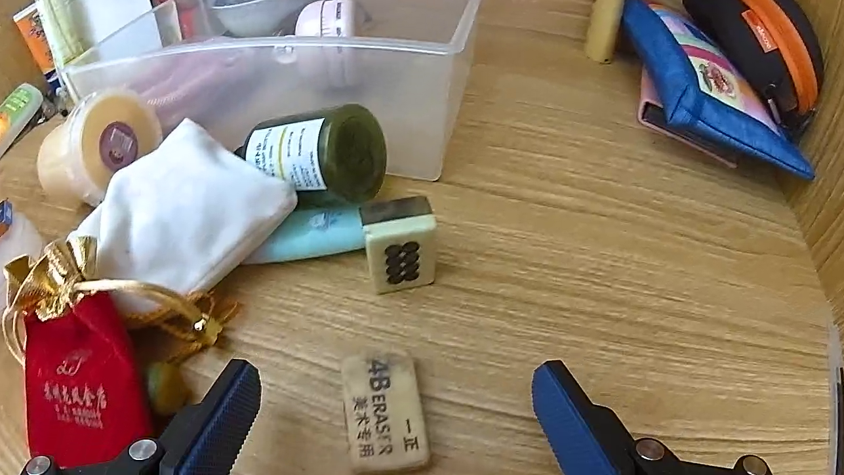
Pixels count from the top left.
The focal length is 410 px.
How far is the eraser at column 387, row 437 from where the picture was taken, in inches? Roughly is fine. That's 4 inches.
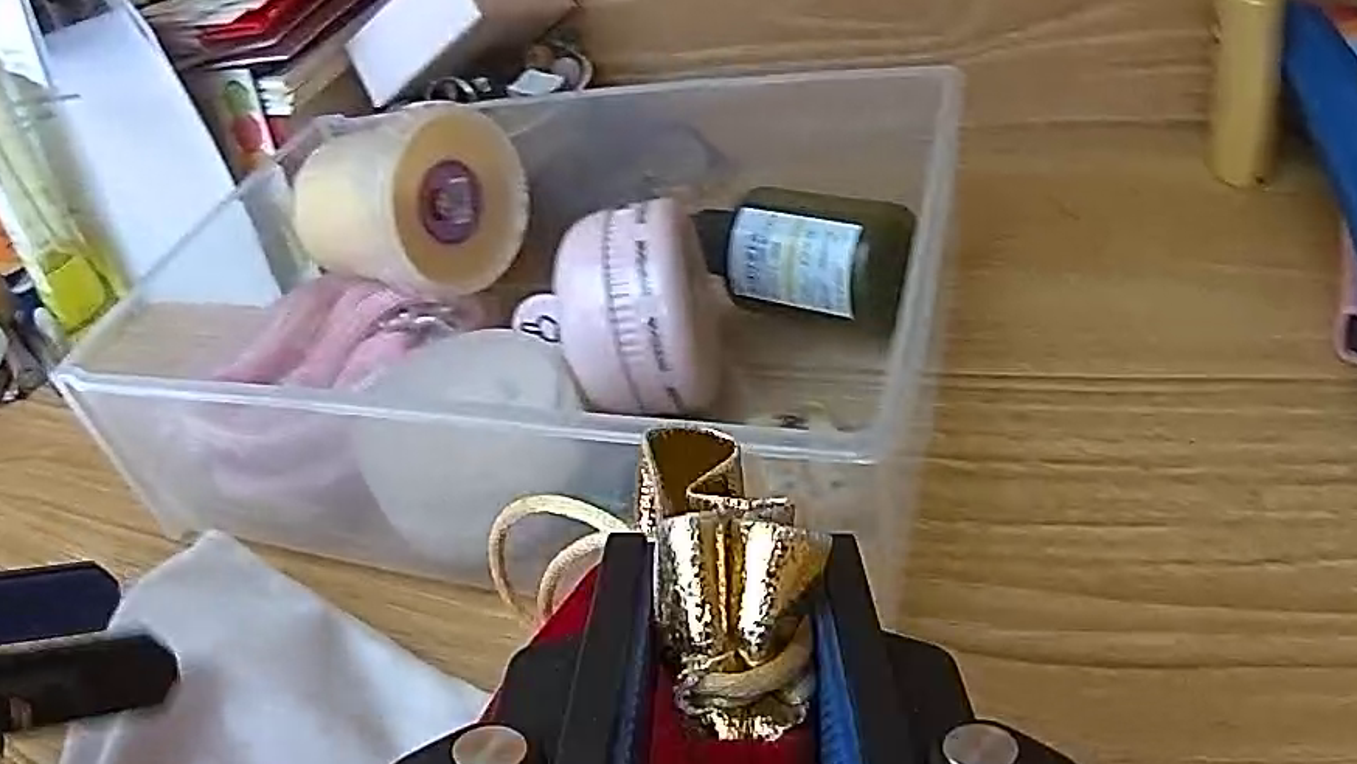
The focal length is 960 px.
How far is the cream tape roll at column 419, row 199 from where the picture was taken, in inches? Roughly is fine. That's 12 inches.
